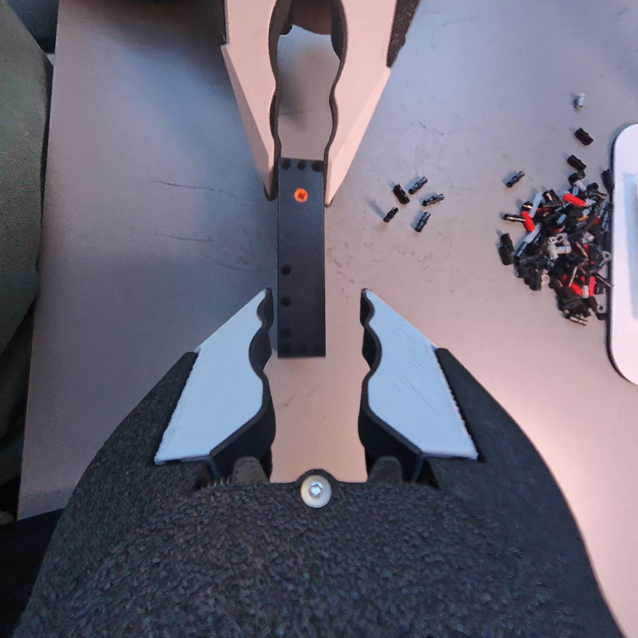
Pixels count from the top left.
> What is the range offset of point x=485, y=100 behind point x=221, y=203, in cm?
approx. 3.2 cm
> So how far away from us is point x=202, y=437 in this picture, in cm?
approx. 6.5 cm
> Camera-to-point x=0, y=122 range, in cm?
approx. 15.2 cm
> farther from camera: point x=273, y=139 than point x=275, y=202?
no
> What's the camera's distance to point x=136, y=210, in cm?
approx. 18.1 cm
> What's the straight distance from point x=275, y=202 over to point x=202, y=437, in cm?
approx. 17.1 cm
